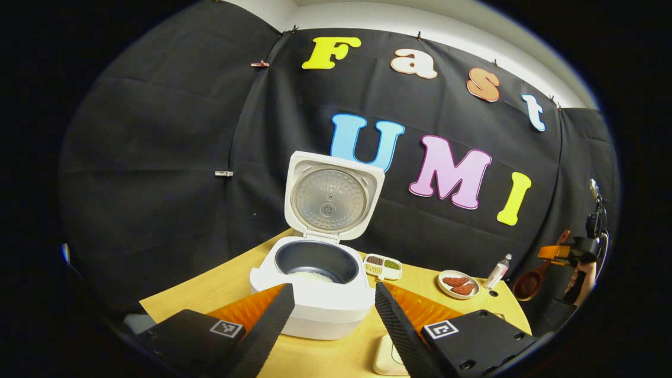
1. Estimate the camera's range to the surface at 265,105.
87.0 centimetres
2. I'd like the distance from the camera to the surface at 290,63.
82.6 centimetres
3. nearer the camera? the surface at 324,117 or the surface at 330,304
the surface at 330,304
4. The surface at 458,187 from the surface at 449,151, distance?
18.7 centimetres
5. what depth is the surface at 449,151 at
71.4 centimetres
